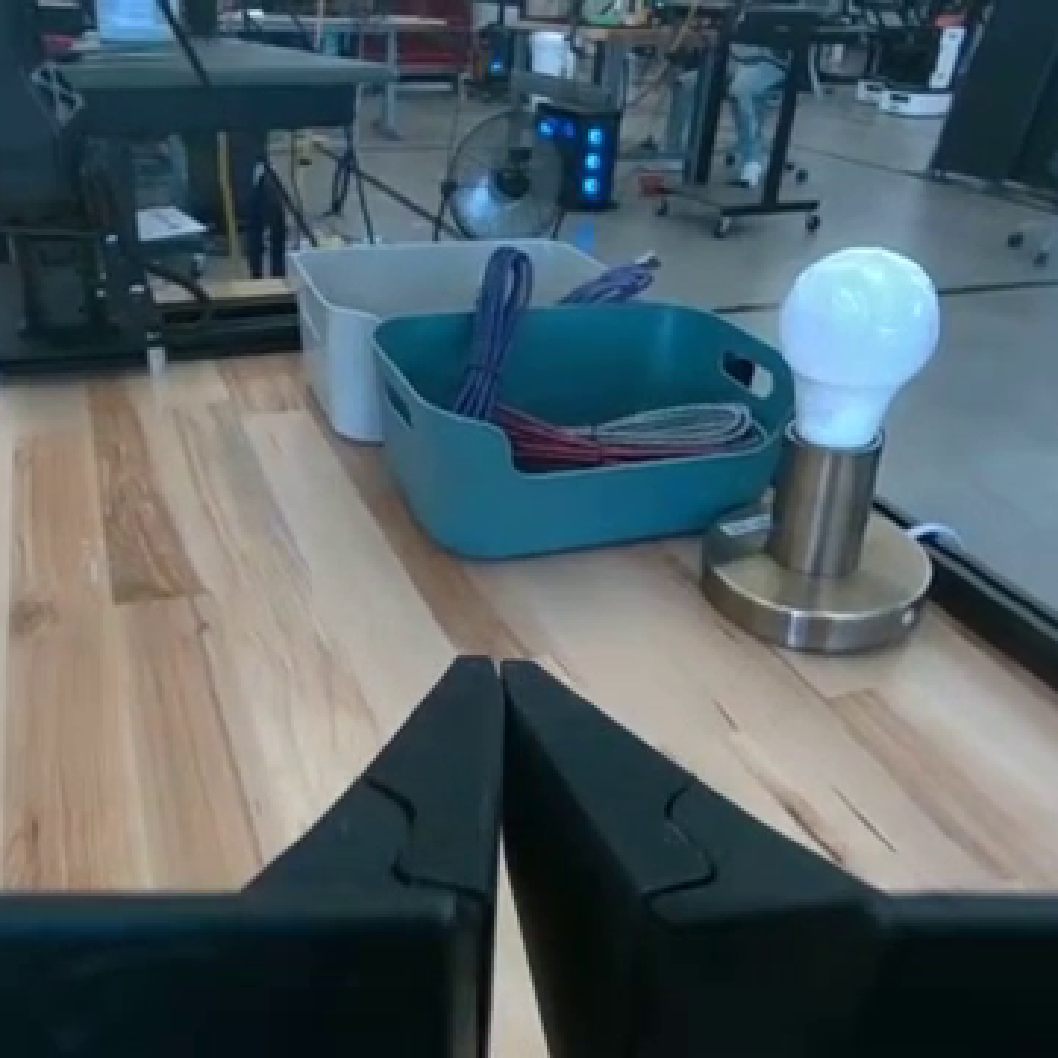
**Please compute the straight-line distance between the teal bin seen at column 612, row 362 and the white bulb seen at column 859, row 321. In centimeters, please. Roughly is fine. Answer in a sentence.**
distance from the teal bin seen at column 612, row 362 to the white bulb seen at column 859, row 321 is roughly 21 cm

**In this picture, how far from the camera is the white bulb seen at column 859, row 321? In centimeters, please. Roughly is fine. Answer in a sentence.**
The distance from the camera to the white bulb seen at column 859, row 321 is 35 cm.

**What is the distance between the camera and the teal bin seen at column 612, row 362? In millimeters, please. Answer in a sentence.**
In camera coordinates, the teal bin seen at column 612, row 362 has a depth of 557 mm.

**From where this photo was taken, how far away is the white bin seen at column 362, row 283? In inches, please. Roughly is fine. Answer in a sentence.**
From where the picture was taken, the white bin seen at column 362, row 283 is about 25 in away.

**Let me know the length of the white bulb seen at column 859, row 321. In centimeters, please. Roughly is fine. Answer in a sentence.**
Taking its longest dimension, the white bulb seen at column 859, row 321 measures about 8 cm.

